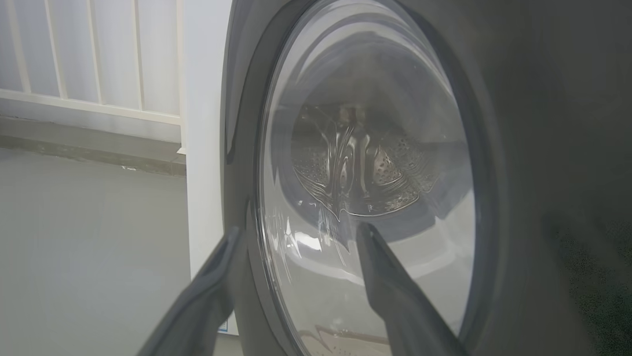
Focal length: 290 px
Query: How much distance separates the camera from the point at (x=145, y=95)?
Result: It's roughly 1152 millimetres from the lens.
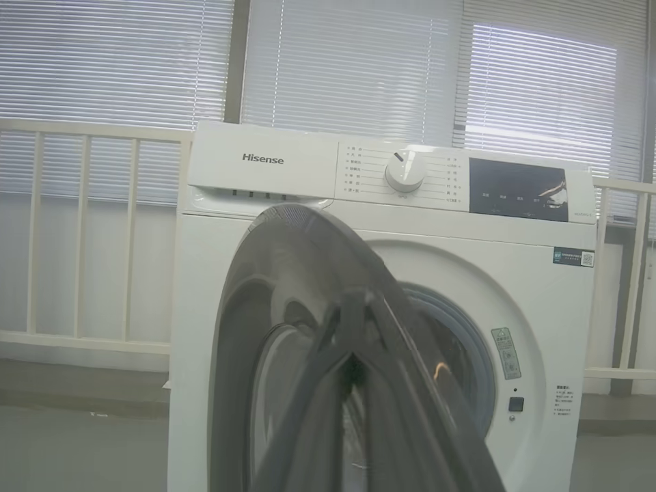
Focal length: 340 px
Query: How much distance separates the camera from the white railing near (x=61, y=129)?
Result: It's roughly 1191 millimetres from the lens.
